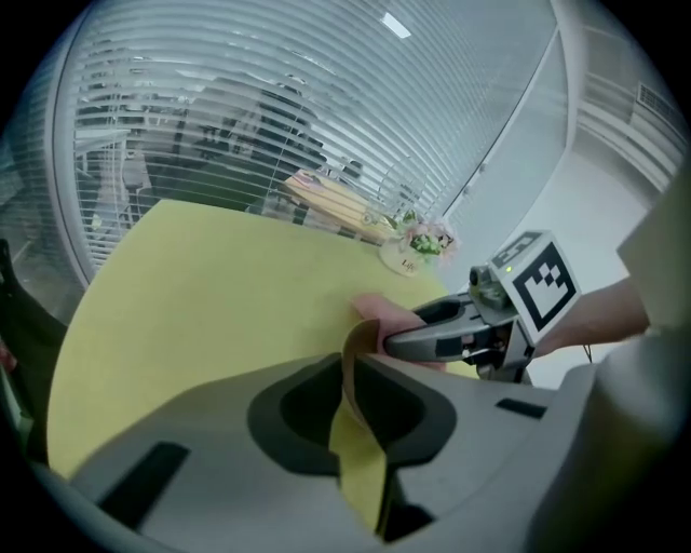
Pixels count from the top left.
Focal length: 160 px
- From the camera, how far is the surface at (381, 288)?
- 325 mm
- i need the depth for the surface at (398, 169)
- 347 mm
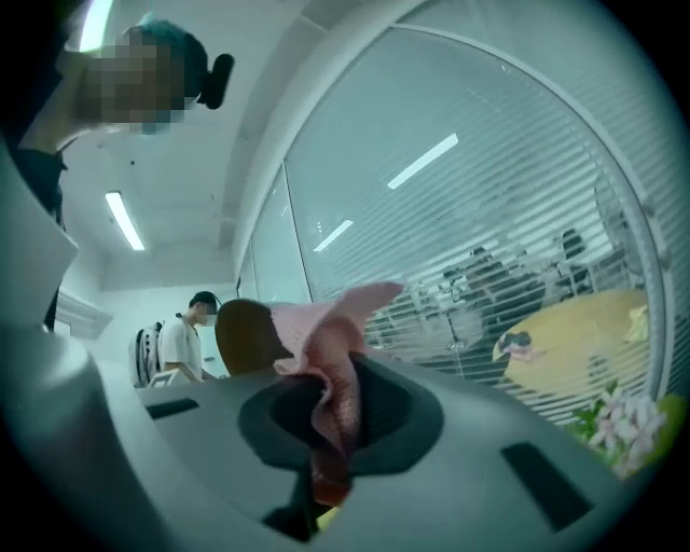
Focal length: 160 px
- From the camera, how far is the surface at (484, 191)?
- 256 mm
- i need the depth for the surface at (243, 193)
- 2044 mm
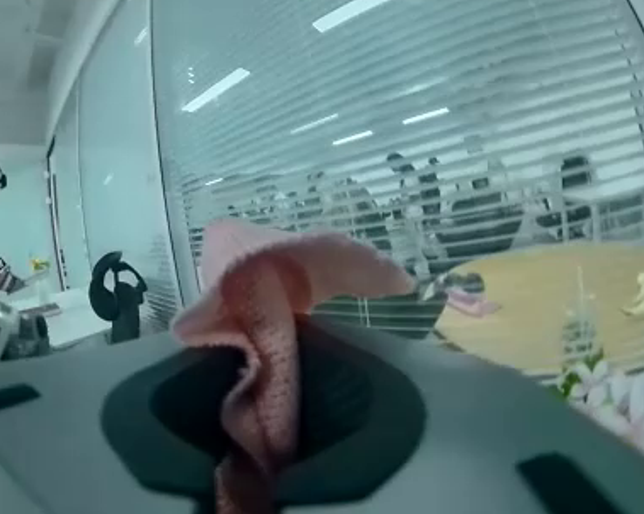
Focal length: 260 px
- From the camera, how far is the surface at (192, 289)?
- 680 mm
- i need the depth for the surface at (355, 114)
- 363 mm
